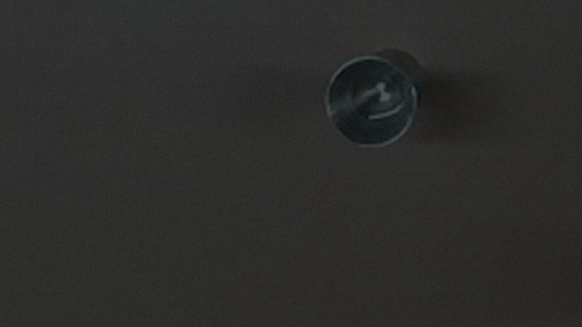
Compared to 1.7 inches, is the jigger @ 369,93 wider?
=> yes
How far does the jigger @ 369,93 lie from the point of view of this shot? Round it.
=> 25 inches.
